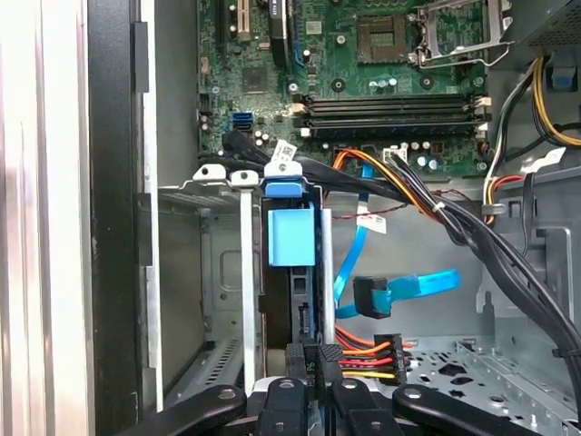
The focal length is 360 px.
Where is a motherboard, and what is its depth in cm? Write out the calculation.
Location: (318, 74)
Endpoints: (200, 89), (486, 89)
Size in pixels = 486 - 200 = 286 px
Actual size ≈ 24.3 cm
Distance = focal length × actual size / size in pixels = 360 × 24.3 / 286 = 30.6 cm
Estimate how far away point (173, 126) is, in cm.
23.9
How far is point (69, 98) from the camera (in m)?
0.33
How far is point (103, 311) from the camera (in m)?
0.15
